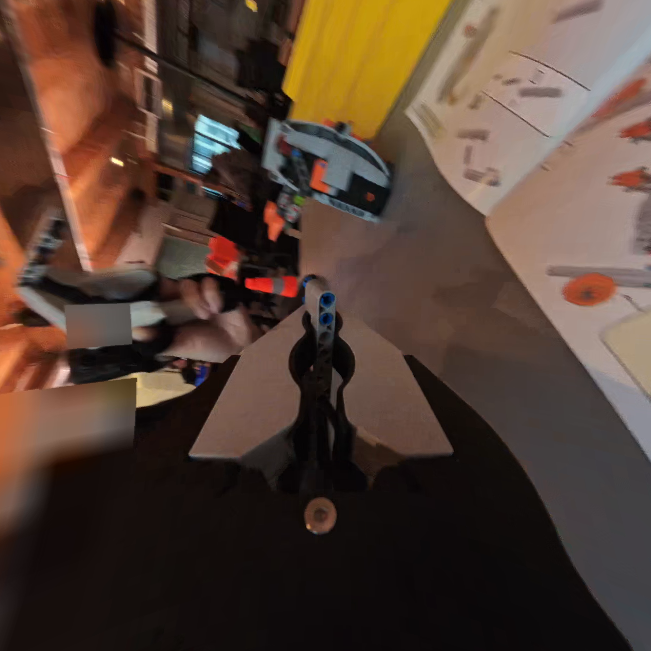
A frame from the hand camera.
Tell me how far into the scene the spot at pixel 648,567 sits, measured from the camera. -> About 8.4 cm from the camera.
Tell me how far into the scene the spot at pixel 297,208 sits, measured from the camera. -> About 24.7 cm from the camera.
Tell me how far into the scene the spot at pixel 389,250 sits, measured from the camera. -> About 25.2 cm from the camera.
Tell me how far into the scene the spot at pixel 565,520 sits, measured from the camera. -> About 10.4 cm from the camera.
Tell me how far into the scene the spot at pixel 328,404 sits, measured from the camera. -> About 12.2 cm from the camera.
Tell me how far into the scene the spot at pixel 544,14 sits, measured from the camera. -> About 13.2 cm from the camera.
